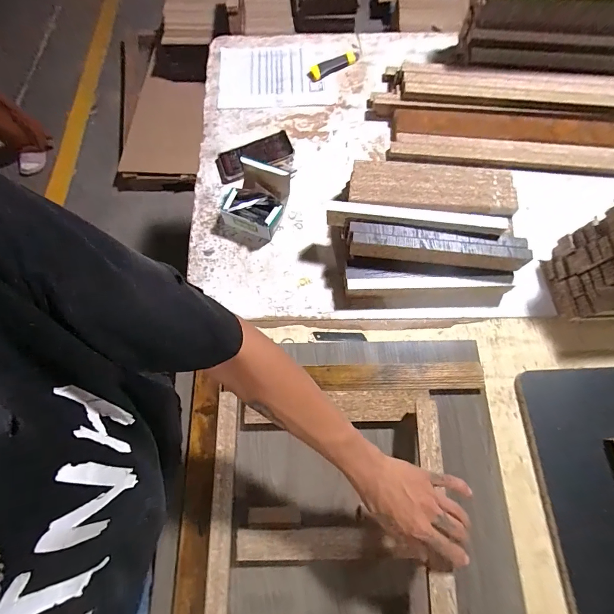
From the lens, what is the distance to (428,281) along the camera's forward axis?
648 millimetres

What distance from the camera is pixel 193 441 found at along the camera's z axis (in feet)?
1.876

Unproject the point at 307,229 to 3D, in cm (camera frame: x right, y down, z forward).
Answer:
(0.1, -16.6, 74.1)

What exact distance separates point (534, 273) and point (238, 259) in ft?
1.949

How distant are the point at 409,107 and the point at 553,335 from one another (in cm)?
57.4

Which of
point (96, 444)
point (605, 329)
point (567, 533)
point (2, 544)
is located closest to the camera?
point (2, 544)

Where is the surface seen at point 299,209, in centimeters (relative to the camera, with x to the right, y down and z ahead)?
(-1.6, -21.1, 74.8)

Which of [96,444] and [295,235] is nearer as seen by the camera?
[96,444]

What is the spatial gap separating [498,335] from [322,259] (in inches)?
14.52

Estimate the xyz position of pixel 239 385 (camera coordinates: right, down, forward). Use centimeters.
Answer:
(-7.4, 8.6, 38.1)

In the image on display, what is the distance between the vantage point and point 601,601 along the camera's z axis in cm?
53.7

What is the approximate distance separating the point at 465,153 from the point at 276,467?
0.753 metres

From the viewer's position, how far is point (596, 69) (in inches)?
30.02

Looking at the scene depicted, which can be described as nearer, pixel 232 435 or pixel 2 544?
pixel 2 544

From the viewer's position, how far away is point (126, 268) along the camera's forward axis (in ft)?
0.827

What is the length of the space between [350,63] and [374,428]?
0.871m

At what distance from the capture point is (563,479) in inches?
23.17

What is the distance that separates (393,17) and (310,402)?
2195mm

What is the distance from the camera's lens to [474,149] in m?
0.767

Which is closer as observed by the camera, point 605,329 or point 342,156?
point 605,329

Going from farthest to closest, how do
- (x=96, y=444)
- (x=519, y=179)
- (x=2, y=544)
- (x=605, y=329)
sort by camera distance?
(x=519, y=179)
(x=605, y=329)
(x=96, y=444)
(x=2, y=544)

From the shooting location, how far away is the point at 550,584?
514mm

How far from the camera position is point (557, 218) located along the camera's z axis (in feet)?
2.463
